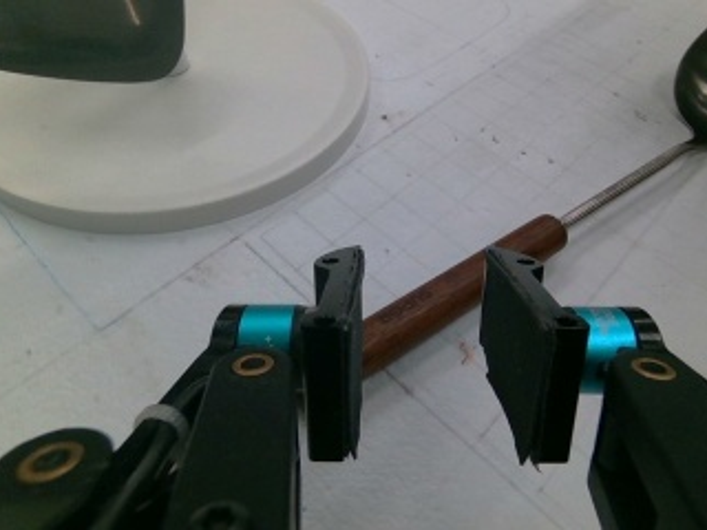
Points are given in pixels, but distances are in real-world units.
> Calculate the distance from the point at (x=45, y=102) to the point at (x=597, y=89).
29.7 cm.
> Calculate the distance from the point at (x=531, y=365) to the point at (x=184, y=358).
13.3 cm.
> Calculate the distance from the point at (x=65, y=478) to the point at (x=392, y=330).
12.3 cm.
